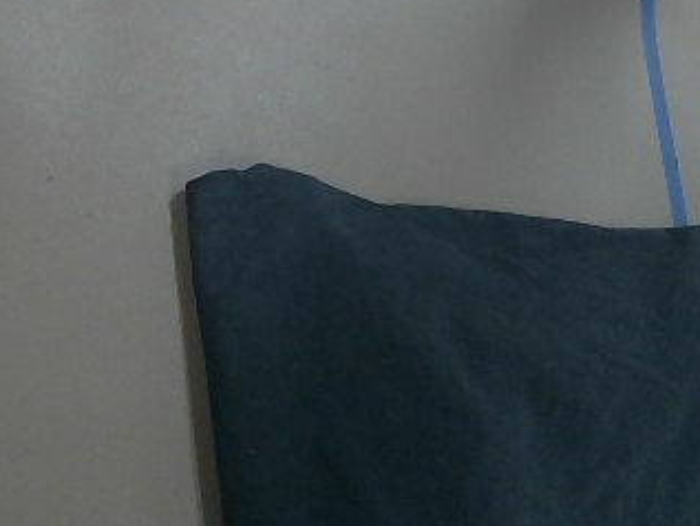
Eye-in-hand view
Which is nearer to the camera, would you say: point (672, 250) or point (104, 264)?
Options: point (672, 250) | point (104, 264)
point (104, 264)
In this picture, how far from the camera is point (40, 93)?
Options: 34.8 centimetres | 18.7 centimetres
34.8 centimetres
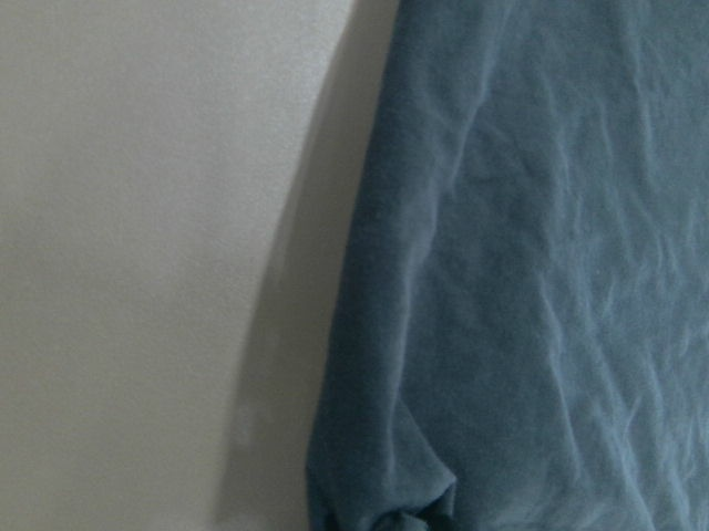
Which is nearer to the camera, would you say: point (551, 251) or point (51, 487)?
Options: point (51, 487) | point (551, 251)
point (51, 487)
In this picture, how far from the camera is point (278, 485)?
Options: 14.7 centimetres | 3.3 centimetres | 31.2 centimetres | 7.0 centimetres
14.7 centimetres
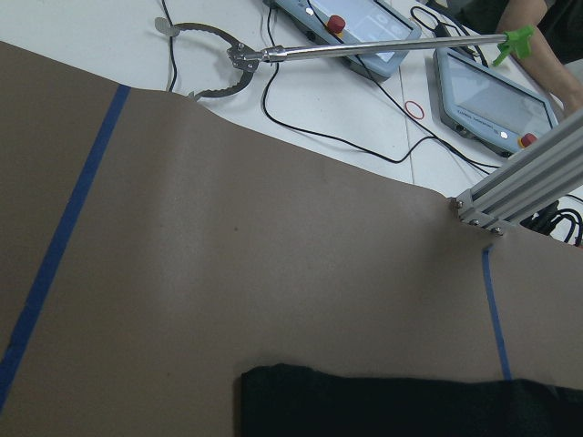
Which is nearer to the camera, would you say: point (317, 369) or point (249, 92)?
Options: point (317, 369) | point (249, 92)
point (317, 369)
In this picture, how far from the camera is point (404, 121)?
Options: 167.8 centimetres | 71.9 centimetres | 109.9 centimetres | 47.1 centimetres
71.9 centimetres
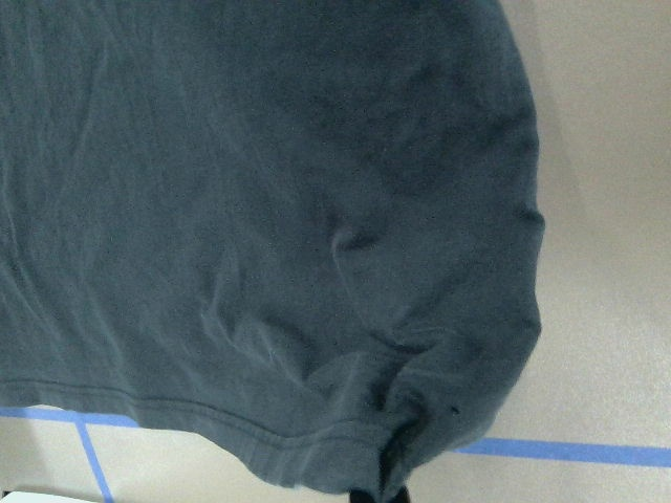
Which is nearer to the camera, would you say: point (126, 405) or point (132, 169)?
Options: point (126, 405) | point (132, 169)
point (132, 169)
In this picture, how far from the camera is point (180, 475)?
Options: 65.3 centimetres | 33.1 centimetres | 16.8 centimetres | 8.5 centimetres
33.1 centimetres
